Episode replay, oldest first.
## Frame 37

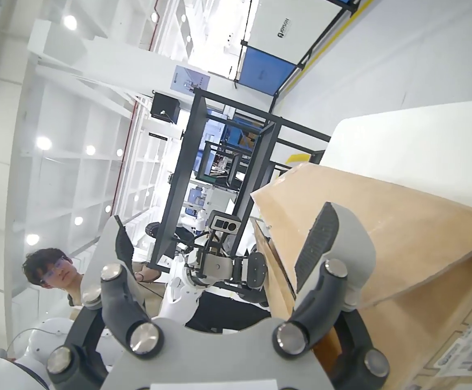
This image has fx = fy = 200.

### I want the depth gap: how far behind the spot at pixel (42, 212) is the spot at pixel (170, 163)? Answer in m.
About 1.93 m.

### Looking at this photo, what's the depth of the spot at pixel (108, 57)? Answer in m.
About 3.30 m.

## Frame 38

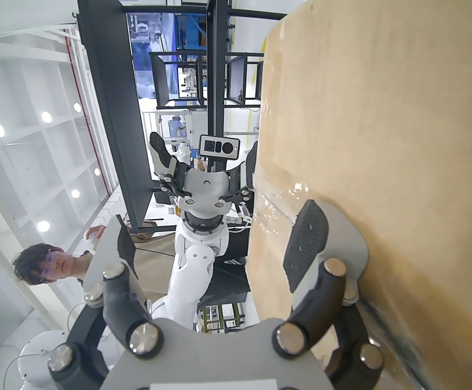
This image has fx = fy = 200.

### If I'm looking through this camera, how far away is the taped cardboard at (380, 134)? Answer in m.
About 0.07 m.

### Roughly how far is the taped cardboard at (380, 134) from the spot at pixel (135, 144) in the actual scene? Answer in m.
About 0.82 m.

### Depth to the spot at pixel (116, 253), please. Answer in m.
About 0.09 m.

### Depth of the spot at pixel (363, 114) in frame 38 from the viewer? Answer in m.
About 0.08 m.

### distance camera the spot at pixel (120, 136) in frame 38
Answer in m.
About 0.62 m.

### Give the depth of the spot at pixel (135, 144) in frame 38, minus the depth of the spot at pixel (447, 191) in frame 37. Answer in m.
0.48 m.

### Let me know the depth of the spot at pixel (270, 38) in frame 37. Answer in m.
About 2.80 m.

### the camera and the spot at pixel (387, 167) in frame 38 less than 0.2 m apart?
Yes.

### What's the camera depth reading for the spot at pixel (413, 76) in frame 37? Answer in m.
About 1.10 m.

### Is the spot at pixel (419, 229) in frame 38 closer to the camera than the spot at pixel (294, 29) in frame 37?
Yes.

